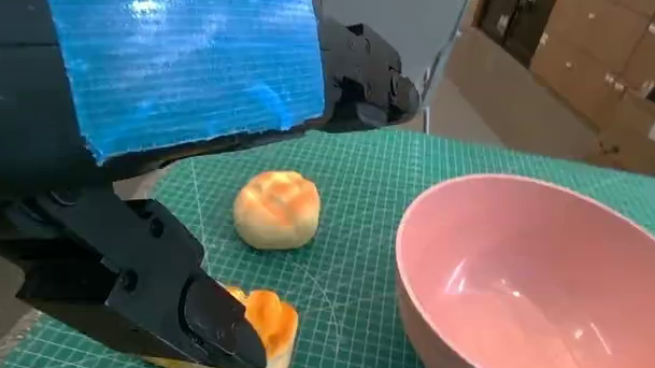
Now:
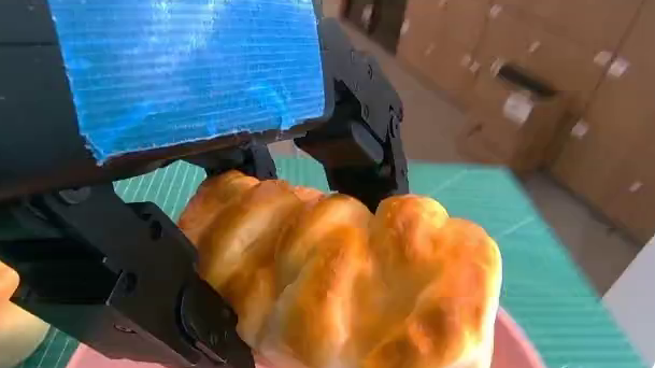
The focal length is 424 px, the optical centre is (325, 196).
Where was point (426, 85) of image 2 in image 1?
[558, 101]
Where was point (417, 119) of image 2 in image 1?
[545, 134]
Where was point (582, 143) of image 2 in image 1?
out of view
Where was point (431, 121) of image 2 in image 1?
[560, 137]
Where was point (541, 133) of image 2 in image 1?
out of view
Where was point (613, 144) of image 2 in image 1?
out of view
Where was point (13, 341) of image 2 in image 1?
[305, 229]
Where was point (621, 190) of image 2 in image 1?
out of view
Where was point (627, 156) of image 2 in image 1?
out of view
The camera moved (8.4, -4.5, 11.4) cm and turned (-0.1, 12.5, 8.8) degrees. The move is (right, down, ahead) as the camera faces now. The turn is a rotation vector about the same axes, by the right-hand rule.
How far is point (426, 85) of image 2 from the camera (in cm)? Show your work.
Match in image 1: (558, 101)
Lens distortion: small
Without the rotation = (558, 101) rotated by (0.1, -12.5, -8.8) degrees = (434, 83)
Shift in x = 434 - 426 = 8 px, too small to triangulate
Depth ≈ 232.5 cm
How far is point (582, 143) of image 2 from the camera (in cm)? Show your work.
Match in image 1: out of view, so can't triangulate
Depth ≈ 163.6 cm
